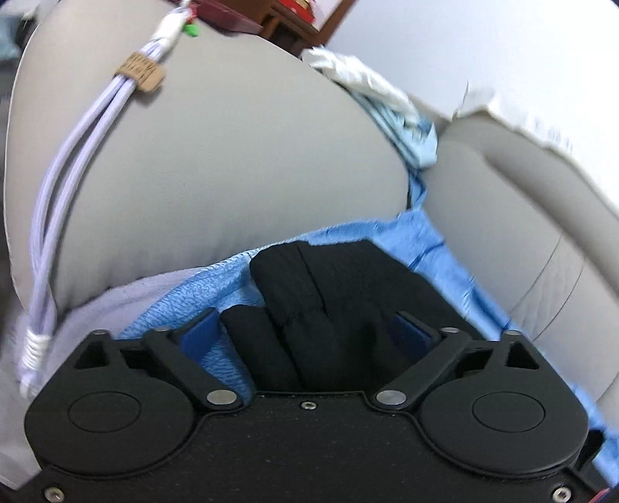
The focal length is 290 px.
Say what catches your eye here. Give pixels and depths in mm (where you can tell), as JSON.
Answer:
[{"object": "grey sofa armrest", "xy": [232, 155], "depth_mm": 168}, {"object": "pants", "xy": [329, 294], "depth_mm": 168}, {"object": "lavender cord", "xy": [81, 158]}]

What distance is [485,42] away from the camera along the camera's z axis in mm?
623

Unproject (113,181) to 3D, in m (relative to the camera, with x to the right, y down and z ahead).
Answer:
(-0.089, -0.028, 0.108)

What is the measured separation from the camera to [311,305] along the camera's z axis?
15.5 cm

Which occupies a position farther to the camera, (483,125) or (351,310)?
(483,125)

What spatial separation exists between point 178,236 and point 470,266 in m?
0.497

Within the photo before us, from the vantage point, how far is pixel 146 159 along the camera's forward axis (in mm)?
120

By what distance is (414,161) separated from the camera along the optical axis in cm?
49.5

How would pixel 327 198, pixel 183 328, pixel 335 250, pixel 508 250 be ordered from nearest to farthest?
pixel 183 328, pixel 335 250, pixel 327 198, pixel 508 250

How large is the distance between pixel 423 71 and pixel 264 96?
84.8 centimetres

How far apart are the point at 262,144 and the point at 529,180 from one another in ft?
1.862

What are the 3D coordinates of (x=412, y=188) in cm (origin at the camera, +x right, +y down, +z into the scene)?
(18.7, -10.1, 49.6)

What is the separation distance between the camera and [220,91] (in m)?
0.157

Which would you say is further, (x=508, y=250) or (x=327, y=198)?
(x=508, y=250)

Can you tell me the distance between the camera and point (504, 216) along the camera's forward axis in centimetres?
46.8

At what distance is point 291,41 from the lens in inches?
38.52

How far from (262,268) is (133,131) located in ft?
0.332

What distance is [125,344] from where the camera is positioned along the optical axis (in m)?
0.079
